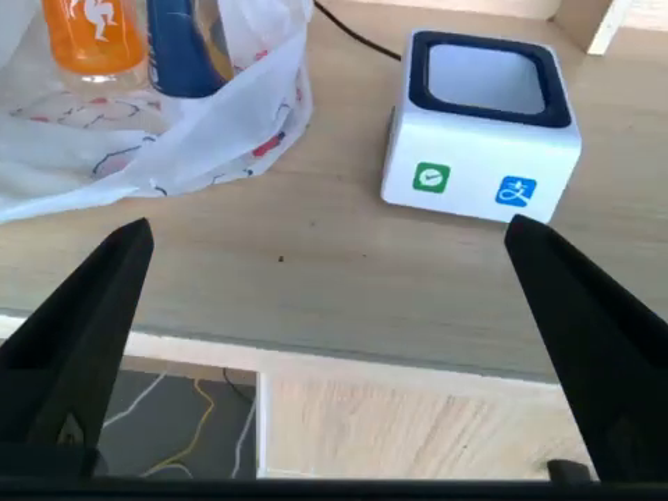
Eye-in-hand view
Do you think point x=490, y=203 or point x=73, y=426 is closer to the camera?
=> Should be point x=73, y=426.
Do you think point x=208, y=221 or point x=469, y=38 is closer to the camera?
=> Should be point x=208, y=221.
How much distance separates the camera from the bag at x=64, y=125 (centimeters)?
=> Around 31.1 cm.
